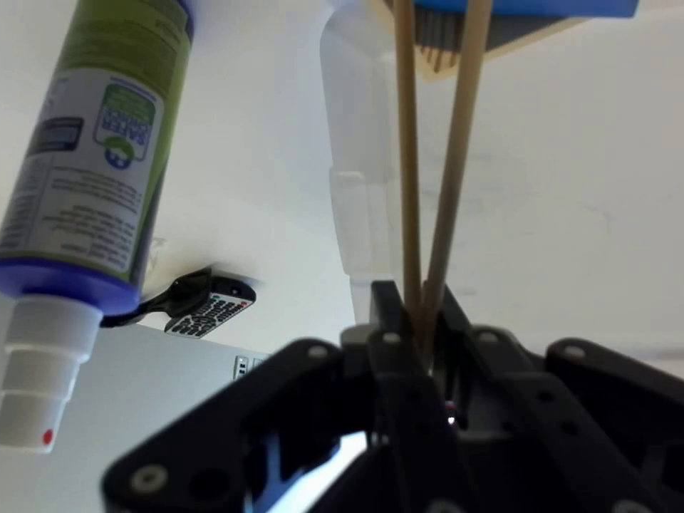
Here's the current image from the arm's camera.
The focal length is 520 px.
Question: Tell me whether point column 251, row 317 is closer to the camera than point column 209, row 412. Answer yes or no.
Answer: No

Question: Which is nearer to the camera, would you say: point column 592, row 86 or point column 208, row 201?
Answer: Point column 592, row 86 is nearer the lens.

Question: What is the Euclidean distance between point column 172, row 95 and point column 171, row 452 in centimeters?
Answer: About 16.6 cm, straight-line.

Question: Is it point column 171, row 452 or point column 172, row 95 that's closer to the camera?
Answer: Point column 171, row 452, it seems.

Question: How far from the camera would you say point column 304, row 130 is in centimeters?
Answer: Estimated at 30.8 cm.

Question: Measure how far point column 209, row 412 and point column 208, row 201 are from each other. In centimeters, please.
Answer: approx 31.3 cm

